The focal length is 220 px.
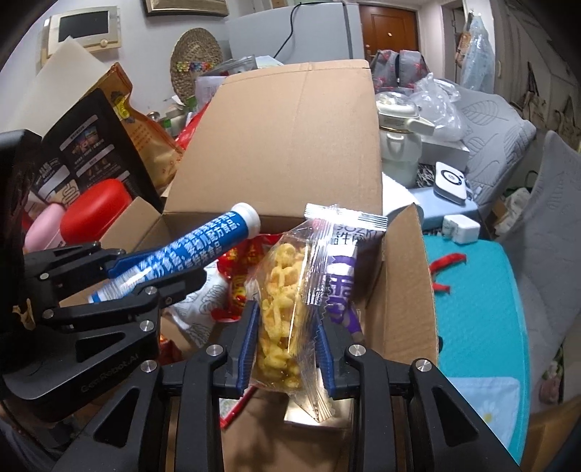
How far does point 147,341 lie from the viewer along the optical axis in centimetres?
7.6

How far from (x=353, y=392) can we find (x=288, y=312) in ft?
0.14

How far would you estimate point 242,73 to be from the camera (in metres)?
0.27

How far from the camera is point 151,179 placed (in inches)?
11.80

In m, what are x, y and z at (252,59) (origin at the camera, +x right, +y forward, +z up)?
(-0.066, 0.321, 0.370)

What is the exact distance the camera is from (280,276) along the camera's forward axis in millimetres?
104

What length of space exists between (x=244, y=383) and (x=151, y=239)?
0.21 metres

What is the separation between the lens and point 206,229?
0.515 ft

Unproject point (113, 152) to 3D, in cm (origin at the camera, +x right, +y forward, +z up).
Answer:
(-23.9, 22.1, 13.2)

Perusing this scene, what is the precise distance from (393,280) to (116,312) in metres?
0.15

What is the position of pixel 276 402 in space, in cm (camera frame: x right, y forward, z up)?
(-0.8, 16.2, -13.5)

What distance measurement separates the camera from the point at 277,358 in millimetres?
89

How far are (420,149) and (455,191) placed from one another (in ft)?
0.28

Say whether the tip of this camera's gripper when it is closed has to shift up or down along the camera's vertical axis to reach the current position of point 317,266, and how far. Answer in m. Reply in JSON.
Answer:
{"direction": "up", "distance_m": 0.028}

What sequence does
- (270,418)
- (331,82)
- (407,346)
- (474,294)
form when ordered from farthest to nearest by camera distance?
(331,82) > (474,294) > (270,418) > (407,346)

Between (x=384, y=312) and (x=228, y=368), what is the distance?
100mm

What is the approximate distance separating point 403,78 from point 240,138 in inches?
17.57

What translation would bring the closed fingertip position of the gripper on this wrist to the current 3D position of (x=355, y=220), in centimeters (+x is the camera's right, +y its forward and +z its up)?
(5.2, 3.4, 5.7)

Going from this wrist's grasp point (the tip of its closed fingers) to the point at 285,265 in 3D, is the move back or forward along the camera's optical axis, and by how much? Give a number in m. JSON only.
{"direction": "back", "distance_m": 0.021}

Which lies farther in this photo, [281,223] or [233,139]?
[233,139]

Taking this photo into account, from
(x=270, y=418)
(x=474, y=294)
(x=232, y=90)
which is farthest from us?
(x=232, y=90)

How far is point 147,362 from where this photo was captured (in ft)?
0.21

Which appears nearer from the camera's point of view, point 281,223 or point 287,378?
point 287,378

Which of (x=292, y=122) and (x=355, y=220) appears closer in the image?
(x=355, y=220)

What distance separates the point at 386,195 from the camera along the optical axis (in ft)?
0.74

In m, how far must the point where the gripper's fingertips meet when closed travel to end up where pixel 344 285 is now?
0.04

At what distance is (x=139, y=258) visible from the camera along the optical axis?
0.13 metres
